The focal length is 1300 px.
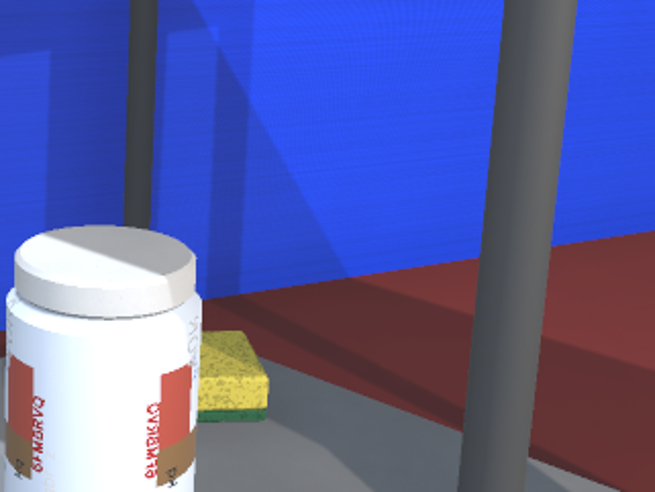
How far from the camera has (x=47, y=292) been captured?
1.557 feet

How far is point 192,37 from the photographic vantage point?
81.7 cm

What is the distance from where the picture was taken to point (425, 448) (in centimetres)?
67.8

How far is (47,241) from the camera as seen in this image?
508 mm
